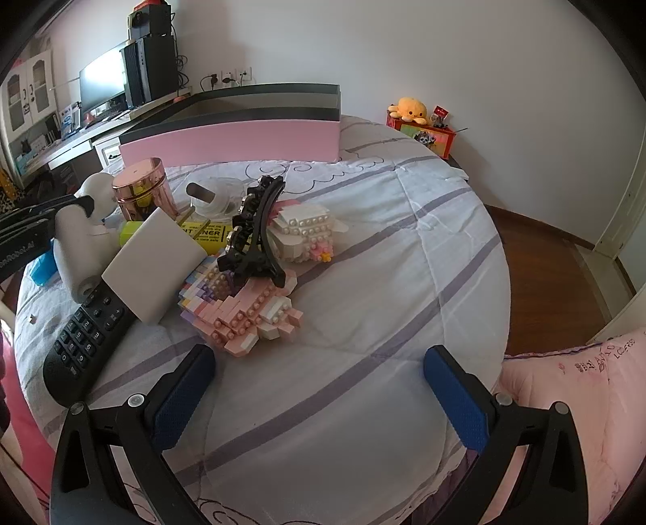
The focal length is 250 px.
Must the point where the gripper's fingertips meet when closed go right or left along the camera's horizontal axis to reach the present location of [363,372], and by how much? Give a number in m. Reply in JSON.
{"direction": "right", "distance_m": 0.019}

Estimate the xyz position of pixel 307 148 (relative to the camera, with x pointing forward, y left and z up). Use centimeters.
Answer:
(22.7, 1.1, 12.9)

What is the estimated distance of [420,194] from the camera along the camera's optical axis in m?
0.200

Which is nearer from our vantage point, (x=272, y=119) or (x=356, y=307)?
(x=356, y=307)

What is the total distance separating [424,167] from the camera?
24.1 cm

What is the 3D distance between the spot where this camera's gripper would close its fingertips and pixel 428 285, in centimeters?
7.1

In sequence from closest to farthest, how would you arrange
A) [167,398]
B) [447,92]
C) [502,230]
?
[167,398]
[447,92]
[502,230]

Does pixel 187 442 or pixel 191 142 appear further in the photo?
pixel 191 142

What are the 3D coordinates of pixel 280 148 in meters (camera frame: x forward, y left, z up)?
(0.228, 0.038, 0.131)

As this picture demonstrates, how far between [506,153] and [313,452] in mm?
1802

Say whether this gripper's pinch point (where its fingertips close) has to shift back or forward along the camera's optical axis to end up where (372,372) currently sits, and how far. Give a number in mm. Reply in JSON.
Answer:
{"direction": "back", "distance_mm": 27}

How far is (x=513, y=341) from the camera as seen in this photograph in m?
0.861

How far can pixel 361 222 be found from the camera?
0.170 metres

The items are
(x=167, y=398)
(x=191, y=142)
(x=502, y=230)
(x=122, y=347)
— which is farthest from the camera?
(x=502, y=230)

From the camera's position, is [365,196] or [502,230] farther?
[502,230]

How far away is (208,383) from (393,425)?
80 millimetres

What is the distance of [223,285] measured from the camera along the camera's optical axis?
0.110 m

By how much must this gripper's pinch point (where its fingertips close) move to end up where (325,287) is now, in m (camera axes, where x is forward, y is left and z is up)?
(0.004, -0.003, 0.031)

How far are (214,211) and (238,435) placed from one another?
117 mm

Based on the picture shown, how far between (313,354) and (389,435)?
1.94 inches

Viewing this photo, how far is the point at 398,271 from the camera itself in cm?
14.2

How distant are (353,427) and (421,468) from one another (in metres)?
0.038

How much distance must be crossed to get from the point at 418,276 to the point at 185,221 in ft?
0.488

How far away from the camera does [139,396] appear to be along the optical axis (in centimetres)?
6.2

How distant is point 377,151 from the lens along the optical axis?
261 millimetres

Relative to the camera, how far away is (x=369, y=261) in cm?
14.6

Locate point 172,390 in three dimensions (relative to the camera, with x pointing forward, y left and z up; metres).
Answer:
(0.068, 0.050, -0.039)
